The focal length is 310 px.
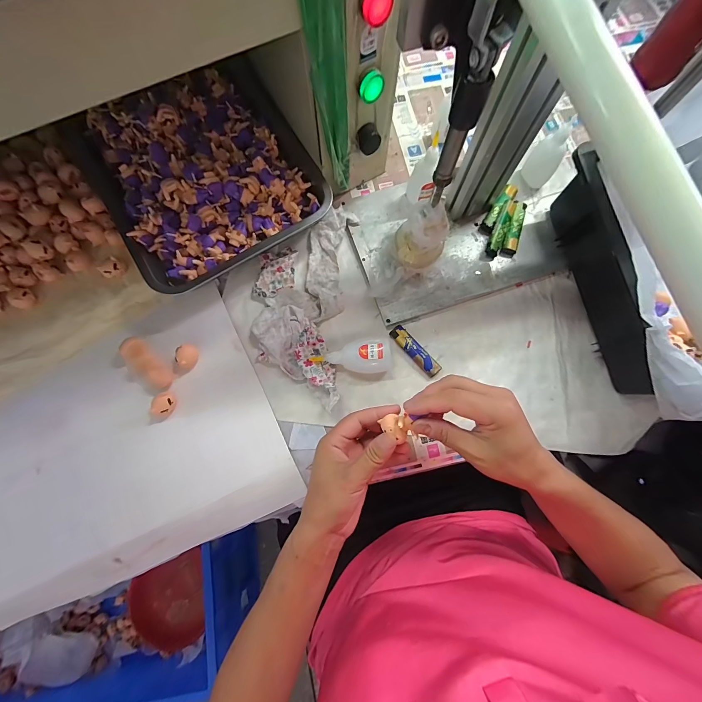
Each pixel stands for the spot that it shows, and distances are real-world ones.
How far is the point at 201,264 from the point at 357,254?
8.26 inches

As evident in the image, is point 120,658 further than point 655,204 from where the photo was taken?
Yes

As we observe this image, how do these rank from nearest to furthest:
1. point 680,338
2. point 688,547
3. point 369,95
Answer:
1. point 369,95
2. point 680,338
3. point 688,547

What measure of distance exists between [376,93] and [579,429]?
460 millimetres

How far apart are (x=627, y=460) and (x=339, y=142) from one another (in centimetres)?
71.5

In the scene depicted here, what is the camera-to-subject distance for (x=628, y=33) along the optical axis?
53.5cm

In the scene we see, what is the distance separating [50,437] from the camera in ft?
1.240

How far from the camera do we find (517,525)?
426mm

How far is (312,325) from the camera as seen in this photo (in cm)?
40.3

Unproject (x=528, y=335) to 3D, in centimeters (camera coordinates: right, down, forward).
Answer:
(24.0, -2.0, 41.3)

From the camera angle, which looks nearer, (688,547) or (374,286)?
(374,286)

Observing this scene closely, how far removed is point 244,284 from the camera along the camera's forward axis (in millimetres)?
430

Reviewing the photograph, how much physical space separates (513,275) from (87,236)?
1.897 feet

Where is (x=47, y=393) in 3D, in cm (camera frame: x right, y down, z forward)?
(-37.1, 5.2, 37.4)

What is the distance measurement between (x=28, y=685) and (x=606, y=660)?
1.212 m

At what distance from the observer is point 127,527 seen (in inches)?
14.35

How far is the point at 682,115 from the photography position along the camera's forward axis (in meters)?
0.284

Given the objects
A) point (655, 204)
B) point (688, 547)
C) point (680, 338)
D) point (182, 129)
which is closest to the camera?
point (655, 204)

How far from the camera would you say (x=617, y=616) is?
0.244 meters

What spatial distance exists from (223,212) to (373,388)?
309mm

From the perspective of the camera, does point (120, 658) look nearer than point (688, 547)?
No

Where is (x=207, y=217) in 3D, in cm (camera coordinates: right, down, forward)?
(-18.5, -17.2, 39.4)

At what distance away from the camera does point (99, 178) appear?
0.416 meters
